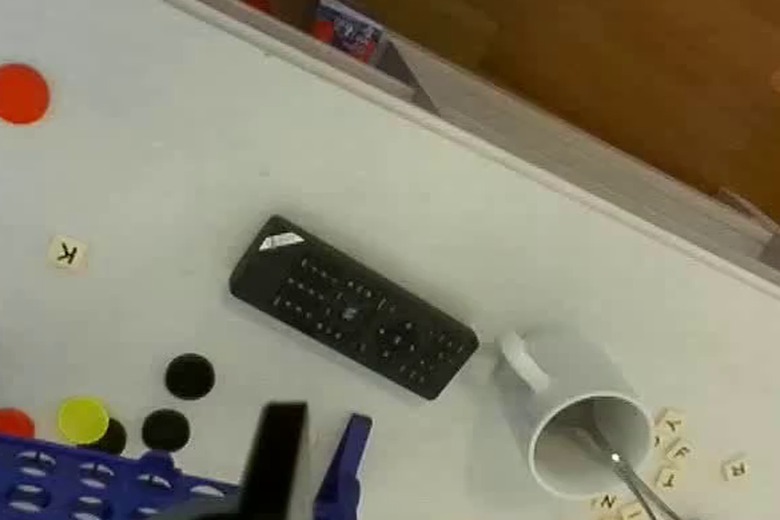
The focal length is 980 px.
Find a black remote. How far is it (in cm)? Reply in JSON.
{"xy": [301, 281], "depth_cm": 59.6}
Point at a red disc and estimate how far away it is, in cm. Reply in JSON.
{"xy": [16, 80], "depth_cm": 53.5}
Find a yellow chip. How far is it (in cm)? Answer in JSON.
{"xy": [82, 419], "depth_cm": 64.0}
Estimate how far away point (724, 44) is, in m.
1.26
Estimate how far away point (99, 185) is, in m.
0.57
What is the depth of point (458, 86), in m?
1.12
